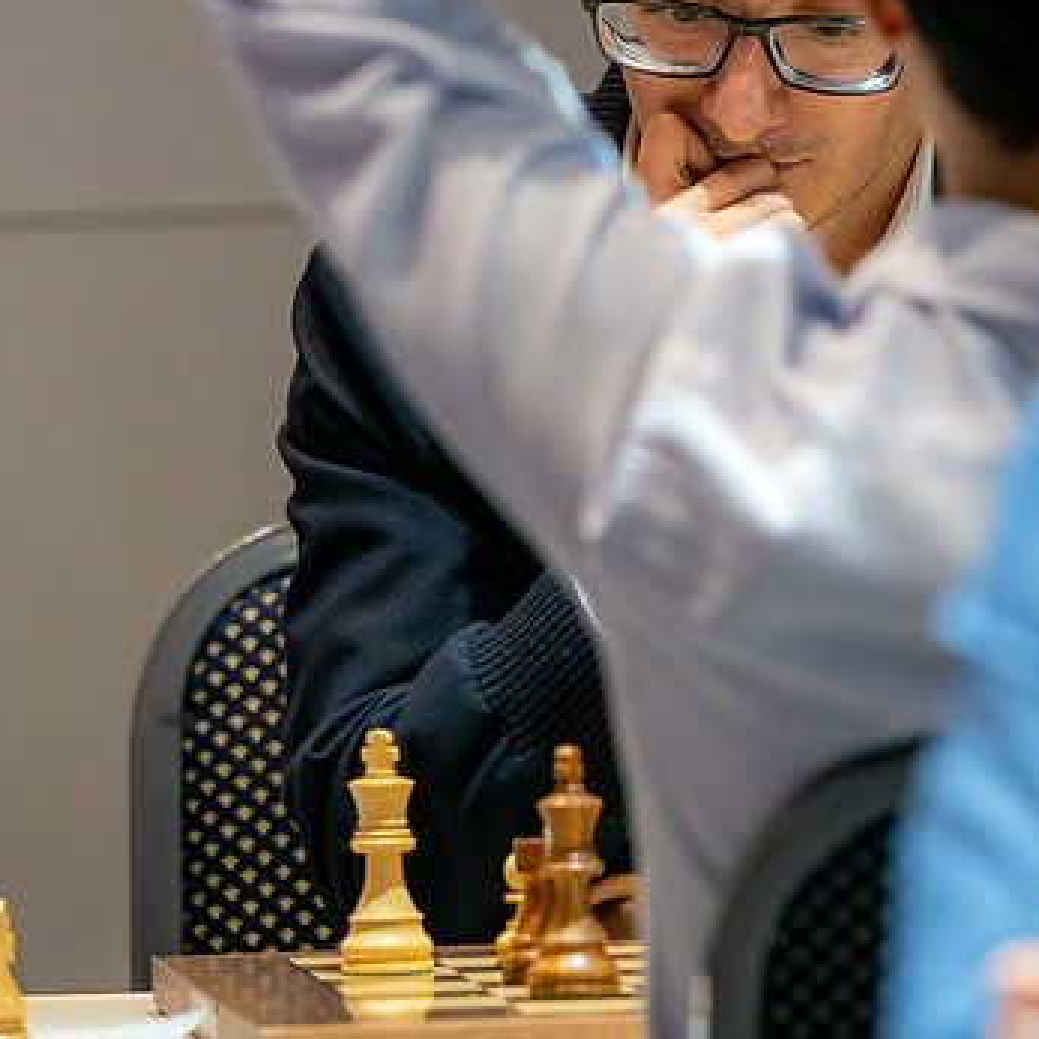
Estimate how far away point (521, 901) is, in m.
3.493
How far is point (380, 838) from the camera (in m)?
3.496
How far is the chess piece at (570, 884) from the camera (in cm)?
345.0
